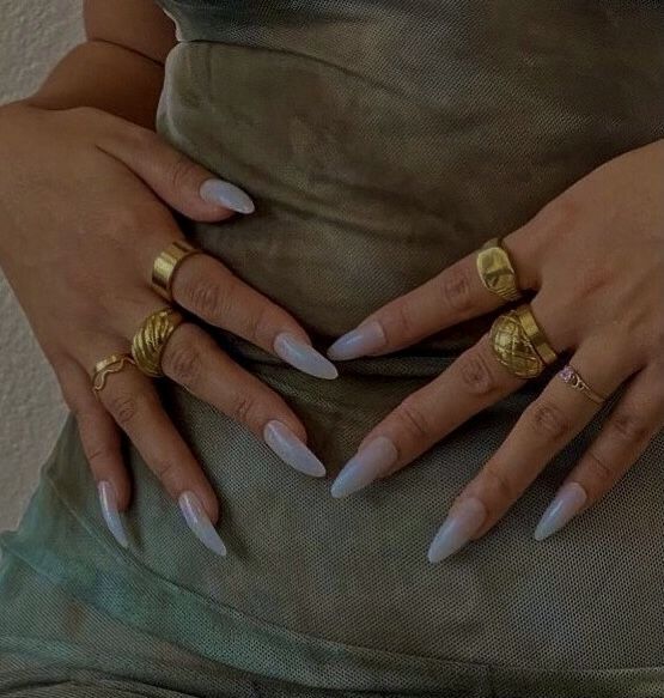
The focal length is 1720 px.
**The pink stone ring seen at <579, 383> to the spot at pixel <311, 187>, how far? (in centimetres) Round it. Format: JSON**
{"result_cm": 11}

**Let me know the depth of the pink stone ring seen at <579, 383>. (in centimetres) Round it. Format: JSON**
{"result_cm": 57}

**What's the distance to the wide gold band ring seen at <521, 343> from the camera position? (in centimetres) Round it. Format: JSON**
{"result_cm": 57}

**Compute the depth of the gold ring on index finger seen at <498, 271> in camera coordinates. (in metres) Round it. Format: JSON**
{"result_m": 0.57}

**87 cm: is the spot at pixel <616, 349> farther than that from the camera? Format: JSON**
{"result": false}

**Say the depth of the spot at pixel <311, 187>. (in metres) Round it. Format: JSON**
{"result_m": 0.60}

